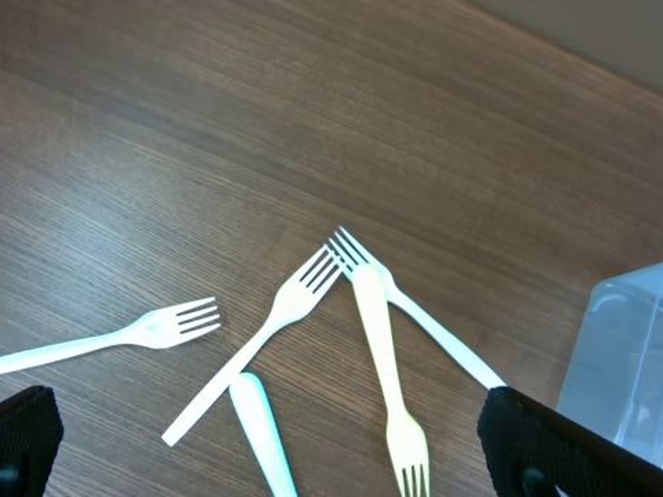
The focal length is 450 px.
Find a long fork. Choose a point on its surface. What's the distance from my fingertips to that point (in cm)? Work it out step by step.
Where the fingertips would meet: at (269, 408), depth ≈ 9.5 cm
Long fork: at (305, 287), depth ≈ 32.7 cm
Ahead = object depth - fingertip depth = 32.7 - 9.5 = 23.2 cm
Right of the fingertips ≈ 2.4 cm
Down from the fingertips ≈ -0.6 cm
Total distance = √(ahead² + right² + down²) = √(23.2² + 2.4² + (-0.6)²) = 23.3 cm
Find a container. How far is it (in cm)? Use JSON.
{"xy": [637, 395], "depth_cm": 26.0}
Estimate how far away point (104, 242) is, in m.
0.325
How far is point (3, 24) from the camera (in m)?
0.369
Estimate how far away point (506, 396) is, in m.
0.087
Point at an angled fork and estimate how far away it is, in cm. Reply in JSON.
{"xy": [167, 326], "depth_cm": 30.9}
